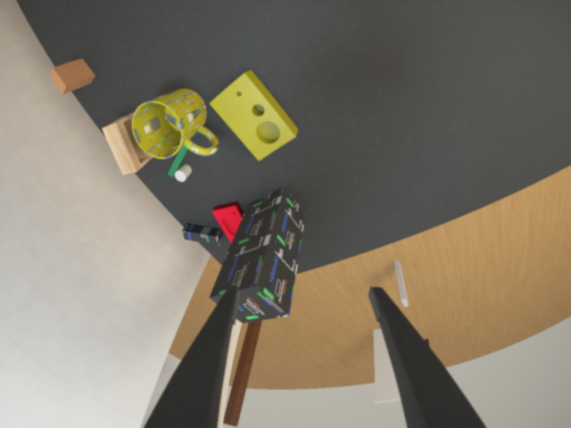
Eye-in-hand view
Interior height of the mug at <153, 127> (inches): 3
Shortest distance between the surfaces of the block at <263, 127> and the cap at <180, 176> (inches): 5
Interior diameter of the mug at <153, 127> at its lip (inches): 3
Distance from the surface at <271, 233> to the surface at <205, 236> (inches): 8
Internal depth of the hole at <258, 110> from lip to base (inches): 1
